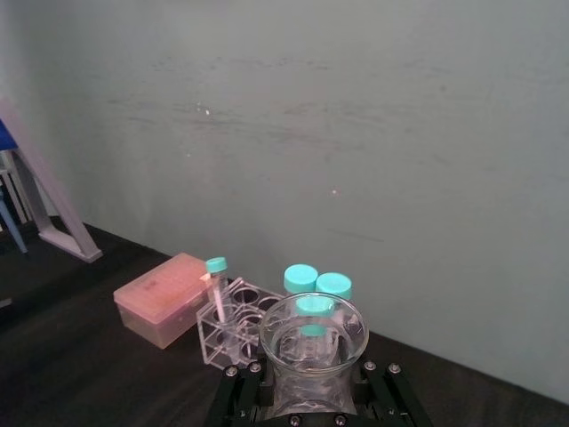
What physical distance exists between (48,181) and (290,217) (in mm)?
472

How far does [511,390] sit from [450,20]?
49.3 centimetres

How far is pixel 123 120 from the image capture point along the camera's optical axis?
0.992 metres

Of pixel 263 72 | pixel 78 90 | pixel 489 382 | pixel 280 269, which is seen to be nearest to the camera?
pixel 489 382

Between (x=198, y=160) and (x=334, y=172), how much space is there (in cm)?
37.6

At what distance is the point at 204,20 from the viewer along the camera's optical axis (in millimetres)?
728

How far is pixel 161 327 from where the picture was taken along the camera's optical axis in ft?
1.352

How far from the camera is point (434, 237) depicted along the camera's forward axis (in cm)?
65.3

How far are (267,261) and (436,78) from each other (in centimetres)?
57.2

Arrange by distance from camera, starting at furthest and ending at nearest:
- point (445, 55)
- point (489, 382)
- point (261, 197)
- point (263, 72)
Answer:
point (261, 197) > point (263, 72) > point (445, 55) > point (489, 382)

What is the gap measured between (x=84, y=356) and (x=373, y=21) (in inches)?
25.11

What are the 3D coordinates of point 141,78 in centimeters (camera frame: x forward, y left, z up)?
(88.7, 36.3, 34.5)

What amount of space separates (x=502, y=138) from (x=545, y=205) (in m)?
0.125

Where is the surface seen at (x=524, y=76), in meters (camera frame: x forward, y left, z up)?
(0.493, -0.341, 0.196)

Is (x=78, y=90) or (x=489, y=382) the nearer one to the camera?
(x=489, y=382)

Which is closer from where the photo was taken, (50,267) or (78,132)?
(50,267)

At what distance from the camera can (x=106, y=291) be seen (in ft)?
1.750

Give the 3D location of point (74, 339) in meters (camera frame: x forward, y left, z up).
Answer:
(0.446, 0.270, -0.161)

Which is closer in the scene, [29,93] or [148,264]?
[148,264]

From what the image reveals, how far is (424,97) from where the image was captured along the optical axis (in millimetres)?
569

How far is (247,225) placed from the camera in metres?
0.898

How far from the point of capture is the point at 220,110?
79.7 centimetres

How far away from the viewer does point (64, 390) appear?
0.381 m
